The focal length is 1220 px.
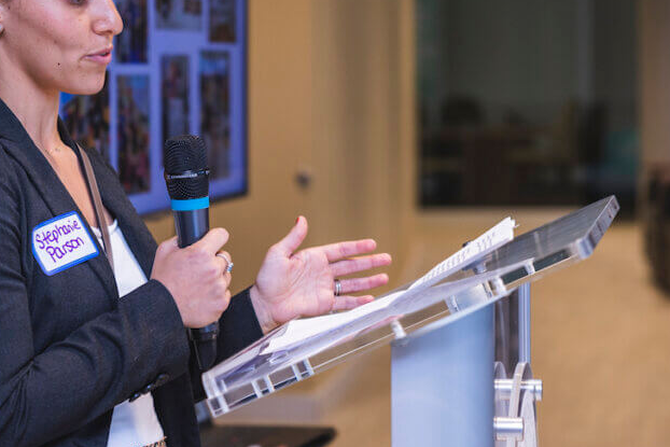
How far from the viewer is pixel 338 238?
6085 millimetres

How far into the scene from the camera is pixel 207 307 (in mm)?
1388

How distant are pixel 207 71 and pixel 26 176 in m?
1.67

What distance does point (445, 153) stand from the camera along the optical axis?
14.4 metres

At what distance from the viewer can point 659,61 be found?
1038 cm

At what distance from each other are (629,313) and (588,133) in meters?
6.16

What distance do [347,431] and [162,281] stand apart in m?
4.11

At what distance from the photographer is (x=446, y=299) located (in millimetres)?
1178

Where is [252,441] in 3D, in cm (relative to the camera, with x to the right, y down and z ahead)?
(-17, 44, 248)

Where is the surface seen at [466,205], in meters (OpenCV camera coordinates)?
(1.53, -0.22, 14.37)

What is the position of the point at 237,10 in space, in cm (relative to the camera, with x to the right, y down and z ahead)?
(-26, -56, 318)

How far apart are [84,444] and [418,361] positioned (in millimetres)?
405

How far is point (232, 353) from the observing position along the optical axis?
1.68 meters

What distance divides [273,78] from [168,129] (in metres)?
2.53

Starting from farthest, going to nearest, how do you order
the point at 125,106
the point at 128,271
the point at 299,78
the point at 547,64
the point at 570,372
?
the point at 547,64
the point at 570,372
the point at 299,78
the point at 125,106
the point at 128,271

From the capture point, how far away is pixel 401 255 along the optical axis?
9.43 meters

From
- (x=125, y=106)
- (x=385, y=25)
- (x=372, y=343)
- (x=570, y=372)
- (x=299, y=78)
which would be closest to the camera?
(x=372, y=343)

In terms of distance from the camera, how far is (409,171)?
33.5 ft

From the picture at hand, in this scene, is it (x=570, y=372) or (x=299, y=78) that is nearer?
(x=299, y=78)

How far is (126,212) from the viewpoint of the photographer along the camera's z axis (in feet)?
5.39

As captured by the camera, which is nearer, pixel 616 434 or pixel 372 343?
pixel 372 343

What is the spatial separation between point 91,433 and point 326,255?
16.1 inches
